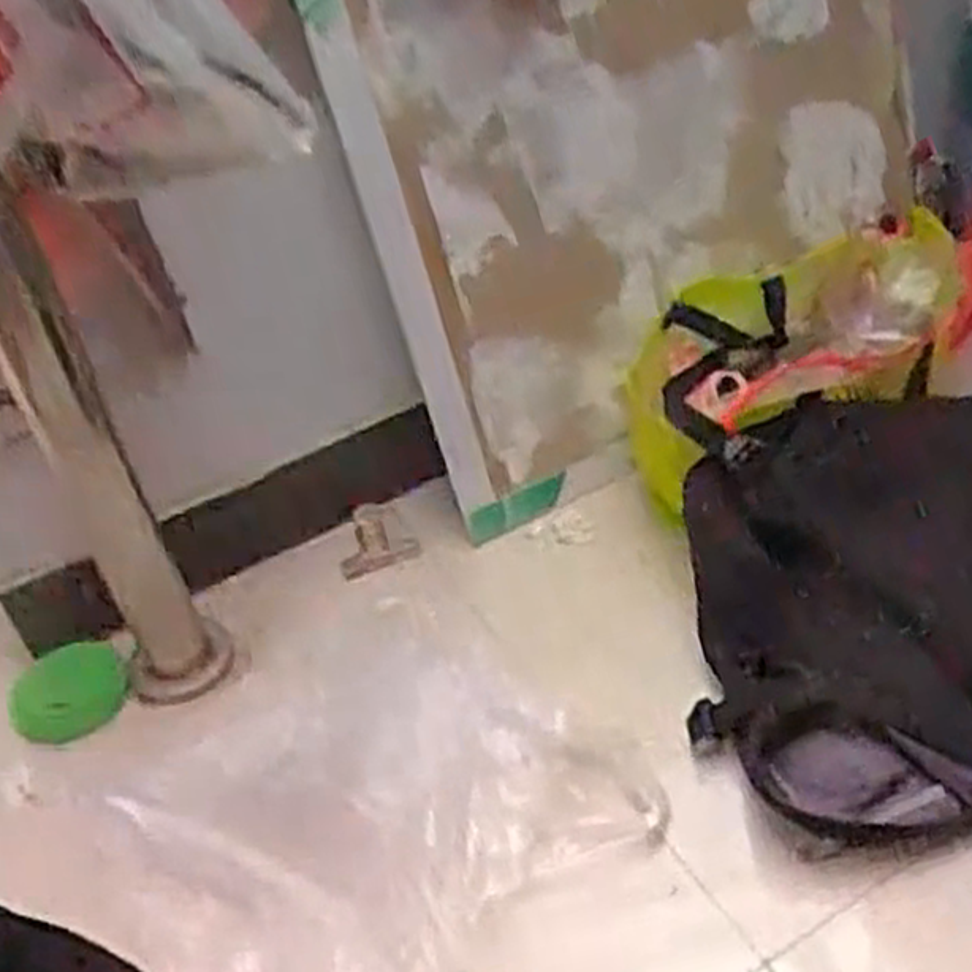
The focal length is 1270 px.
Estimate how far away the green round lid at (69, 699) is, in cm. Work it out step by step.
Opposite edges: (8, 693), (129, 692)
Actual size ≈ 10.9 cm
Size in pixels = √((129 - 8)² + (693 - 692)²) = 121 px
Distance = focal length × actual size / size in pixels = 1270 × 10.9 / 121 = 114.4 cm
